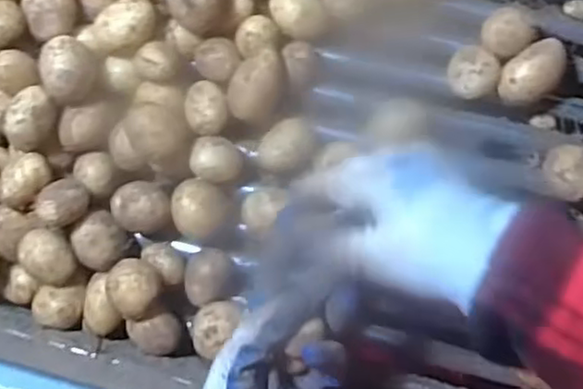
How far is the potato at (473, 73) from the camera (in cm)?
51.3
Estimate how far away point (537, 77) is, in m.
0.491
